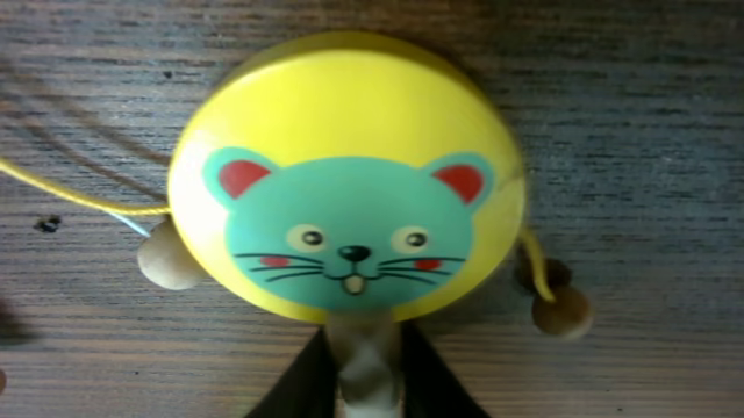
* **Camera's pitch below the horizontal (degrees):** 46 deg
